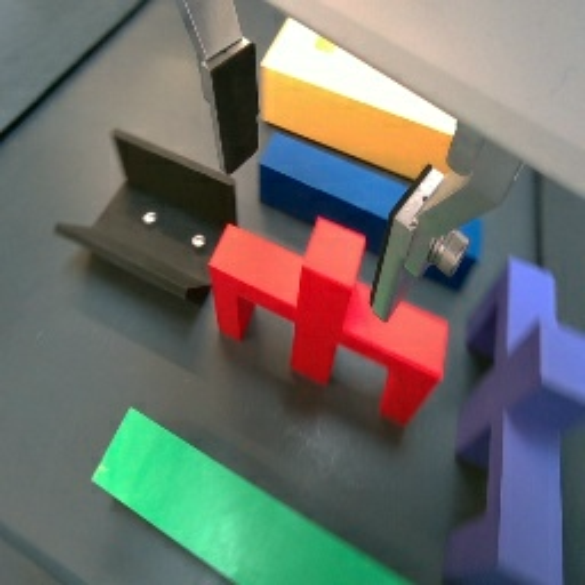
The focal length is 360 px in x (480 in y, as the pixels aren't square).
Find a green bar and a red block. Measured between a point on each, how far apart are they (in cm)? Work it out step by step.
Green bar: pixel (234, 526), depth ≈ 19.9 cm
Red block: pixel (321, 291), depth ≈ 20.6 cm
Difference across the image ≈ 11.1 cm
Depth difference = 20.6 − 19.9 = 0.7 cm
Total distance = √(difference across the image² + depth difference²) = √(11.1² + 0.7²) = 11.1 cm
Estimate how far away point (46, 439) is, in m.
0.248
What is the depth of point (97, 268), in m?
0.311
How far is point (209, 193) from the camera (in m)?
0.310
